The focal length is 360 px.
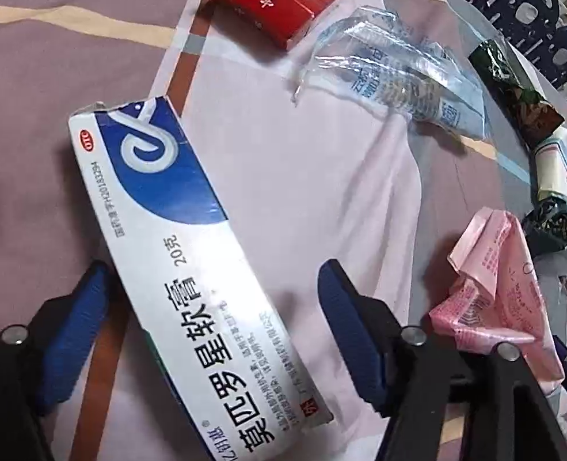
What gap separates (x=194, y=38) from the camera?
0.160 metres

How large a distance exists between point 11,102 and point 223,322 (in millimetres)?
124

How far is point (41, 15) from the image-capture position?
0.398ft

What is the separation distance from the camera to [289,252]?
0.494 feet

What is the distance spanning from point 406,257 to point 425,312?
0.108 feet

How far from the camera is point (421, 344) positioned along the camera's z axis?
0.081m

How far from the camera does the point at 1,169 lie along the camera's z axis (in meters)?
0.103

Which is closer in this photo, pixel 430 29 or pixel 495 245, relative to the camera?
pixel 495 245

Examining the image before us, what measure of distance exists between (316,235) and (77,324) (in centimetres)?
10.7

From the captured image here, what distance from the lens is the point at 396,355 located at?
3.26 inches

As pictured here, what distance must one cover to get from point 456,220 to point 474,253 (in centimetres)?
4.6

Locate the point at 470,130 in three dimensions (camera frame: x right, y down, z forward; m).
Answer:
(0.136, -0.064, 0.221)

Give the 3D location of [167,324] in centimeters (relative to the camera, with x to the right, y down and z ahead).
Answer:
(-3.2, 2.8, 9.7)

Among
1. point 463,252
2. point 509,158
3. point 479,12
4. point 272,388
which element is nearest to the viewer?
point 272,388

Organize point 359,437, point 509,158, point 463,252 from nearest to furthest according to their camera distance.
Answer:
point 359,437 → point 463,252 → point 509,158

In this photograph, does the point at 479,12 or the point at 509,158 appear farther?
the point at 479,12

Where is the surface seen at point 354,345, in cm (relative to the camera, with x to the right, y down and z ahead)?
(2.1, 3.3, 9.6)

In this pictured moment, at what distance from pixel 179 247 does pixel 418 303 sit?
133 mm

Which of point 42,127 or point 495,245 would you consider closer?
point 42,127

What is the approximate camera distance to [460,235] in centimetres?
21.1

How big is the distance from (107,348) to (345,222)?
11.7cm

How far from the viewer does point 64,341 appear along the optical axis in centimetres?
7.2

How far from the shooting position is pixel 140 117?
0.381ft
